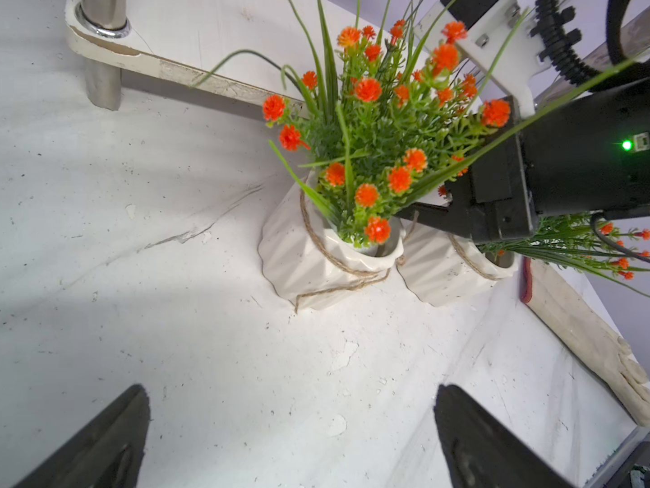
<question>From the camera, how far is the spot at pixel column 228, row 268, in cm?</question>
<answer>About 23.0cm.</answer>
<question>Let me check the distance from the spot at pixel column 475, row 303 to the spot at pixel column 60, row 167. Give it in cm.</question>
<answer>About 42.8cm.</answer>
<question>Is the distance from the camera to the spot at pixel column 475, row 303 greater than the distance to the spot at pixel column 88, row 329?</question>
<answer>Yes.</answer>
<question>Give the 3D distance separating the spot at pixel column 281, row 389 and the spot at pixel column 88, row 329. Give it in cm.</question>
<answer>About 12.7cm.</answer>
